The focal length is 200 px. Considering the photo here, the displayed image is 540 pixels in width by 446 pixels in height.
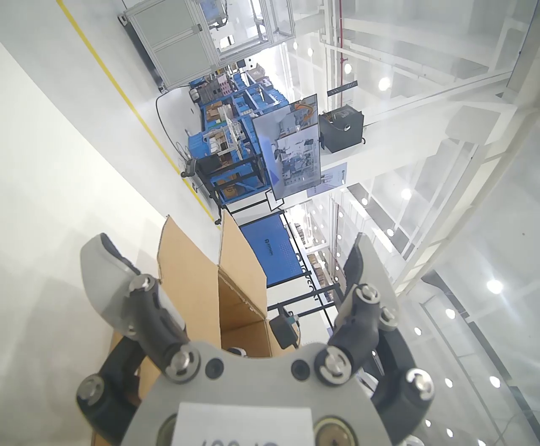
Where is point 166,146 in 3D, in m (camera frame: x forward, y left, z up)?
(2.340, 1.071, 0.937)

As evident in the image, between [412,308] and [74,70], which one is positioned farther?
[412,308]

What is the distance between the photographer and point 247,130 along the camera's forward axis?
331.1 cm

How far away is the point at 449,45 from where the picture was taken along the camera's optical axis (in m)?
2.725

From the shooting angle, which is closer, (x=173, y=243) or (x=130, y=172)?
(x=173, y=243)

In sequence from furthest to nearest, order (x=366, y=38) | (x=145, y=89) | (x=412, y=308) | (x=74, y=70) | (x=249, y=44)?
(x=412, y=308) > (x=366, y=38) > (x=249, y=44) > (x=145, y=89) > (x=74, y=70)

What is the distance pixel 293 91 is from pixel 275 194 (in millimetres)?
3797

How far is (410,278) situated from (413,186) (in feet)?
8.208

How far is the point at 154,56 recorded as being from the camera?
2.471 metres

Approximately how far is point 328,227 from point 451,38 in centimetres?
439.6

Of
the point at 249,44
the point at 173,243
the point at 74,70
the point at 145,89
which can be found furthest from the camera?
the point at 249,44

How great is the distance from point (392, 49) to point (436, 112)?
1618 millimetres

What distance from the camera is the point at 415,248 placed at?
4669 millimetres

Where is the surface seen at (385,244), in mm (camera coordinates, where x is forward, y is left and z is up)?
(5223, -3347, -474)

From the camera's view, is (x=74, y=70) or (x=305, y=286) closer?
(x=74, y=70)

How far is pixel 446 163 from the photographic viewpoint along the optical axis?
3902 mm

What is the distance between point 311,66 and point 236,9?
2.581m

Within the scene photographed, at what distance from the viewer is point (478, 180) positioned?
3.724 meters

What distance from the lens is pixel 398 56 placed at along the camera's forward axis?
368.5 centimetres

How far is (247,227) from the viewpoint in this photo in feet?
14.158

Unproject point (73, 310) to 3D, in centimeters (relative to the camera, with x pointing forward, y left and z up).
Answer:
(21.4, 20.8, -9.4)

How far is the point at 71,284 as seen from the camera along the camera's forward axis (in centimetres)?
22.5

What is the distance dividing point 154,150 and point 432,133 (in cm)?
468.9
